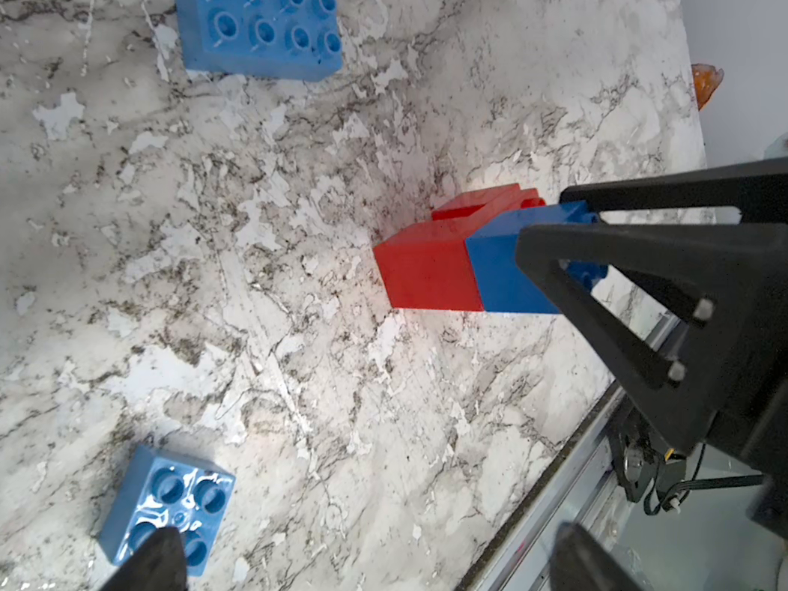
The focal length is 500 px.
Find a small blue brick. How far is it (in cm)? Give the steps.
Pixel: (172, 502)
Opposite edges: (114, 497), (217, 533)
Span in the image = √((217 − 114)² + (533 − 497)²) = 109 px
Actual span ≈ 3.6 cm
Depth = focal length × actual span / span in the image = 500 × 3.6 / 109 = 16.5 cm
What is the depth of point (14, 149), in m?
0.160
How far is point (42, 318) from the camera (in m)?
0.163
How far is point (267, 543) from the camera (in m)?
0.212
